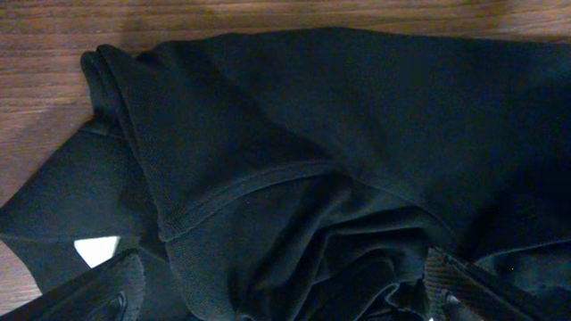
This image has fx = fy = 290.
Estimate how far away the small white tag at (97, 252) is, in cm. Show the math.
Physical size: about 2.0 cm
Opposite edges: (79, 254), (116, 250)
Size in pixels = sqrt((116 - 79)^2 + (254 - 250)^2) = 37 px
Distance = focal length * physical size / size in pixels = 290 * 2.0 / 37 = 15.7 cm
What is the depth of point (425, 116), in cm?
15.6
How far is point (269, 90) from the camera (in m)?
0.14
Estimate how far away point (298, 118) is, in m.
0.14
